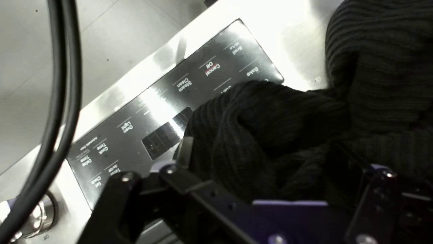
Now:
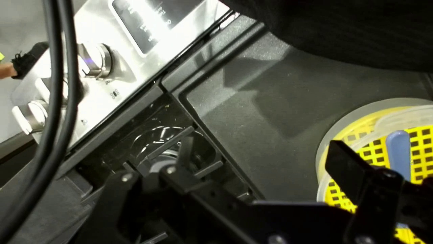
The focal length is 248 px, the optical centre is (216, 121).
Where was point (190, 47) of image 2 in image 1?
hidden
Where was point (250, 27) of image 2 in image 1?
hidden
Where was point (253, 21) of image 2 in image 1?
hidden
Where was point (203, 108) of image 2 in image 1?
out of view
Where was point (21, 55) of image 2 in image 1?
out of view
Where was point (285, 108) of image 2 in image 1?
out of view
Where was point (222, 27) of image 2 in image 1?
hidden
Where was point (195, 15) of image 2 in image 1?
hidden
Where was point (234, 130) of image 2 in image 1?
out of view
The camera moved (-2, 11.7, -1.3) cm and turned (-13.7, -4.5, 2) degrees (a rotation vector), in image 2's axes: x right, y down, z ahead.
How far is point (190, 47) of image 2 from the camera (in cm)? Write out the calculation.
Match in image 1: hidden, so can't triangulate
Depth: about 29.0 cm
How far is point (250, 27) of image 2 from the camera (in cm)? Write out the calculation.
Match in image 1: hidden, so can't triangulate
Depth: about 24.8 cm
